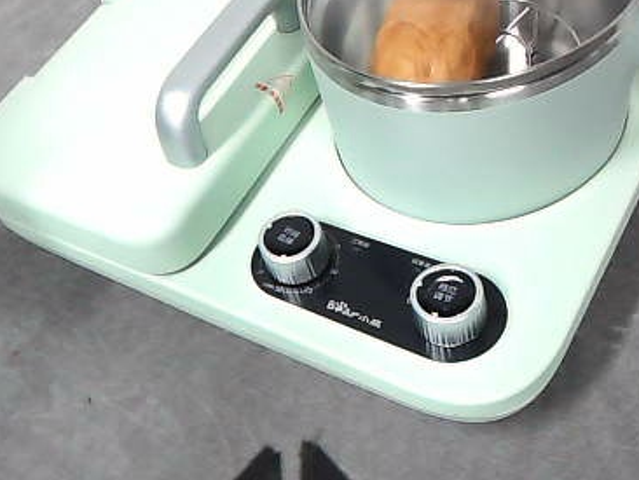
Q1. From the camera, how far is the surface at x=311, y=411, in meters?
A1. 0.415 meters

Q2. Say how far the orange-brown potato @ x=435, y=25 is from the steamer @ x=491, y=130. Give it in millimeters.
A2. 58 millimeters

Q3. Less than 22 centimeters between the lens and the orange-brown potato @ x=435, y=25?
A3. no

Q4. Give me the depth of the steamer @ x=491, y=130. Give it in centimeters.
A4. 34.5 centimeters

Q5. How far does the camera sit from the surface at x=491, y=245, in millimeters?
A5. 389 millimeters

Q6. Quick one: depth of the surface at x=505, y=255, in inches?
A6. 15.1 inches

